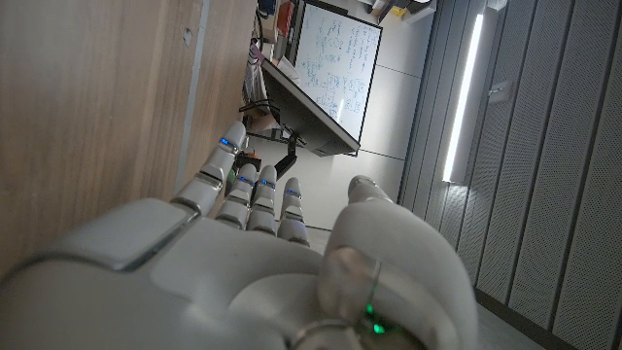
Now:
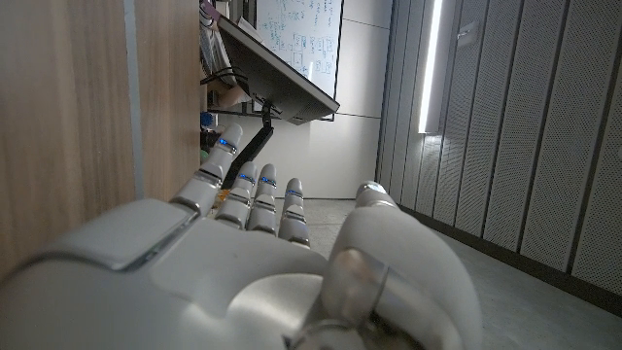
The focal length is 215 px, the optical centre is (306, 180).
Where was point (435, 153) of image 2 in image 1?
[460, 203]
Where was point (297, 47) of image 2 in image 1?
[330, 85]
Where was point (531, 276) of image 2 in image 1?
out of view
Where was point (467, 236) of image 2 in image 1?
[491, 301]
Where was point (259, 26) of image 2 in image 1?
[297, 64]
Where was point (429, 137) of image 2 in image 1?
[453, 186]
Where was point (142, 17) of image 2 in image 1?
[205, 62]
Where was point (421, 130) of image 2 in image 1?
[445, 178]
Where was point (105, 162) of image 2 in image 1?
[158, 168]
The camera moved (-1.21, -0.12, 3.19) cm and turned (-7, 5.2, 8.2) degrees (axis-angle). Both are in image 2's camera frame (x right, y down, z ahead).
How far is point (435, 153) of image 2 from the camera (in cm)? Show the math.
Same point in image 1: (460, 203)
Lens distortion: small
Without the rotation = (460, 203) rotated by (7, -5.2, -8.2) degrees = (432, 157)
Disparity in y = 157 - 153 = 4 px, too small to triangulate
Depth by eye: about 173.1 cm
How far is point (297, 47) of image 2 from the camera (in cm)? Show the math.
Same point in image 1: (330, 85)
Lens distortion: small, but non-square pixels can throw off triangulation
Depth by eye: about 192.3 cm
